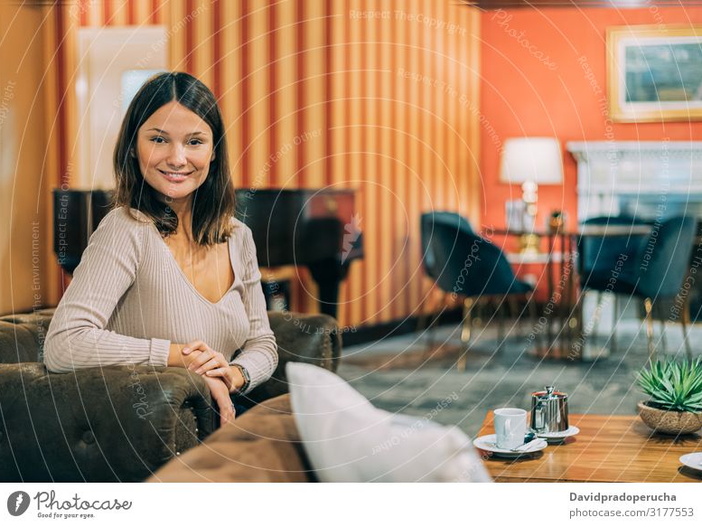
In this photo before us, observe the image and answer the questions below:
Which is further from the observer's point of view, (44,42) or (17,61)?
(44,42)

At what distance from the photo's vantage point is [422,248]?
4.47m

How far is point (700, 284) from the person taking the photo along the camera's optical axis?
16.6 ft

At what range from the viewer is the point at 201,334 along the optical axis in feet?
4.73

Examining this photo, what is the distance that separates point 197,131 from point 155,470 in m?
0.61

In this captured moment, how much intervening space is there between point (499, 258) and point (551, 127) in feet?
6.11

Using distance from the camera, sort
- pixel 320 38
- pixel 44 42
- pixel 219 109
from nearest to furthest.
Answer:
pixel 219 109, pixel 44 42, pixel 320 38

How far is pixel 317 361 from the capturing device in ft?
5.51

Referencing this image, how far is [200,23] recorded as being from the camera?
3341 mm

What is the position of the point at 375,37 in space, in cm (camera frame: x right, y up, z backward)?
(13, 120, -425)

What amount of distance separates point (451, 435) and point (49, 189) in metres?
2.89

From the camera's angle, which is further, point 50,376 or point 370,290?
point 370,290

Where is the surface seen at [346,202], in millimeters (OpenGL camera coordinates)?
(-20, 275, -3584)

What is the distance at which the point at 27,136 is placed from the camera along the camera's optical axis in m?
3.28

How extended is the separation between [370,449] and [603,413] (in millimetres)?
2083

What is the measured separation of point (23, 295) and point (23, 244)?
25cm

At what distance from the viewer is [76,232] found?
9.88 ft

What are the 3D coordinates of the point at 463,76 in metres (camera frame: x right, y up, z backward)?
(0.68, 1.13, -4.85)

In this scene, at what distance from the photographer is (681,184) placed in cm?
526

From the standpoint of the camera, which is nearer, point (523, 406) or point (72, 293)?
point (72, 293)

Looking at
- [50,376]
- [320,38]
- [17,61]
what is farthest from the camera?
[320,38]

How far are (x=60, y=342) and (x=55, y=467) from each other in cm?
21

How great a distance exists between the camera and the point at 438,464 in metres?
0.82
